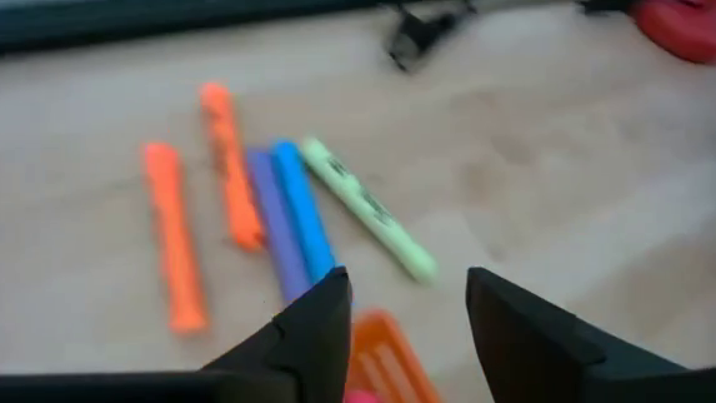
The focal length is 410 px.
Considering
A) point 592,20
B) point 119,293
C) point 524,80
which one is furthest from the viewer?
point 592,20

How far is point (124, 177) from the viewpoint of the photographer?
0.256 meters

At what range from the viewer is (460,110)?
35.6cm

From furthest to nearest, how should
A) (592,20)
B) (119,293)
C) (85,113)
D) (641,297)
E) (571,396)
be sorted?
(592,20) > (641,297) > (85,113) > (119,293) > (571,396)

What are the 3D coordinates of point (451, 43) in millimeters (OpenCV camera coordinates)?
(92, -155, 399)

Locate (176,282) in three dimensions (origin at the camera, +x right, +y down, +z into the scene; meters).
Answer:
(-0.099, 0.044, 0.222)

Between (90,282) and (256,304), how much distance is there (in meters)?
0.090

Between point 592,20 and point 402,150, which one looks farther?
point 592,20

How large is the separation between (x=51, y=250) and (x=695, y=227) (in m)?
0.493

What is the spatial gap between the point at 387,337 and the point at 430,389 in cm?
3.1

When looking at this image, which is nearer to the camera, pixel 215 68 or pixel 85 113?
pixel 85 113

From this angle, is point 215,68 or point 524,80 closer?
point 215,68

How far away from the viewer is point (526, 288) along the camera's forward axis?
28.3cm

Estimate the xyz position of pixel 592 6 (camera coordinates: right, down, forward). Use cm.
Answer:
(28.2, -23.3, 47.9)

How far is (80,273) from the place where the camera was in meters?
0.223

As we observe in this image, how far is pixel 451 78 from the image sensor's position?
37.4 cm

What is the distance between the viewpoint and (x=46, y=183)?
0.243 metres

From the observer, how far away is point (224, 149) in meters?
0.267

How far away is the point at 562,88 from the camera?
15.97 inches

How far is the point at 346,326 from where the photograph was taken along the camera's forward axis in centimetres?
9.3

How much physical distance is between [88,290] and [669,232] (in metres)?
0.438

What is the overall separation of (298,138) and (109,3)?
17.6 centimetres

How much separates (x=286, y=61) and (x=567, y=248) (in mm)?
269
